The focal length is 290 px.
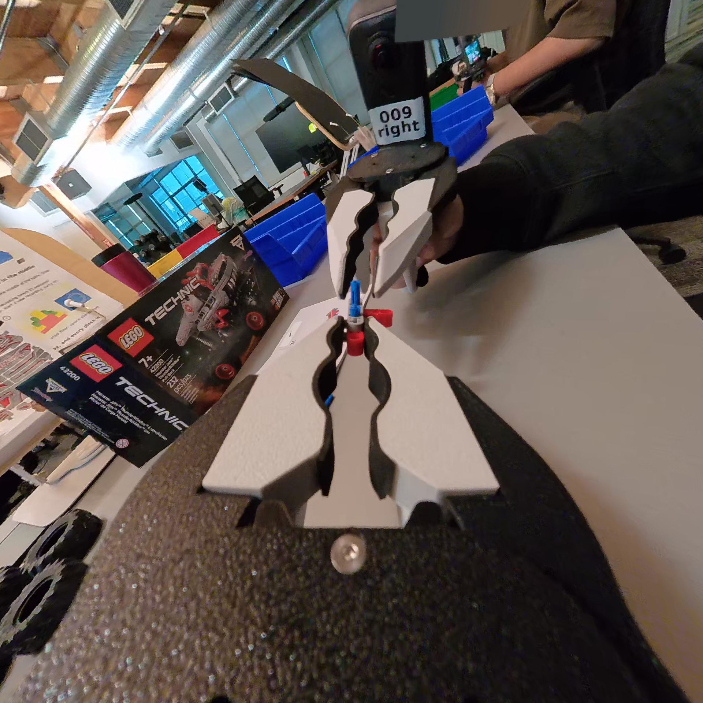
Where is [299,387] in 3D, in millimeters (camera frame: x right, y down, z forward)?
(-16, 11, 92)

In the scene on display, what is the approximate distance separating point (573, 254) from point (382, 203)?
0.544 feet

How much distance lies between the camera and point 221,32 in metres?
4.424

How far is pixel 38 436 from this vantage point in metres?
0.319

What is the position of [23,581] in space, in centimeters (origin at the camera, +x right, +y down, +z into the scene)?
(-29.7, 20.8, 26.7)

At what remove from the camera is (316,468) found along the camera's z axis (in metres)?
0.070

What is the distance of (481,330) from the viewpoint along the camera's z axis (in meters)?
0.235

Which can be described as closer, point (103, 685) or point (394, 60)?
point (103, 685)

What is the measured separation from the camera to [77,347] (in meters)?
0.276

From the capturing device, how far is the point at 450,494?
0.063m

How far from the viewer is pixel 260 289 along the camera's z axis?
0.468 m

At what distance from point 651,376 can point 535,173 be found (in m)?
0.198

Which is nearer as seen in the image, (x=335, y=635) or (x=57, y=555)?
(x=335, y=635)

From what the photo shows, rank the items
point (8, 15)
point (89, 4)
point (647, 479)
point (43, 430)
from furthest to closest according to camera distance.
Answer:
point (89, 4)
point (8, 15)
point (43, 430)
point (647, 479)

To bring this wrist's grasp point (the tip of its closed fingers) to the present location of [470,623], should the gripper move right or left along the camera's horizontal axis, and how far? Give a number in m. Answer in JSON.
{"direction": "right", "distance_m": 0.017}

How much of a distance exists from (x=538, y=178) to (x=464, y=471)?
0.293 metres

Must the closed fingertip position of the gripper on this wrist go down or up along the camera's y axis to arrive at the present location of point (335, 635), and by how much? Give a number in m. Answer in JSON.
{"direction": "down", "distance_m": 0.054}

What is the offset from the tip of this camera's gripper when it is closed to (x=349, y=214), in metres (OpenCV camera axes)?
(-0.001, -0.077, 0.044)

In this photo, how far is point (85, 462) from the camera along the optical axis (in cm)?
41.8

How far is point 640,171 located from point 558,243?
0.069 m

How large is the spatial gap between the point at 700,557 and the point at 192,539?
16.1 cm

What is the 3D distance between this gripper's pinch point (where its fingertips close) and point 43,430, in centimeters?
39.0

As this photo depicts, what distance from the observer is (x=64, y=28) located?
352.8 cm

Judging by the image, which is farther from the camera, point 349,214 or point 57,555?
point 57,555

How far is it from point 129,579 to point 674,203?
39.0 cm

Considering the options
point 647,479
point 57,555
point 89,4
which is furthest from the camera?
point 89,4

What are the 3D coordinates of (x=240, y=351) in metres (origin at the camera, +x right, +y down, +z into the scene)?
(-0.156, 0.000, 0.412)
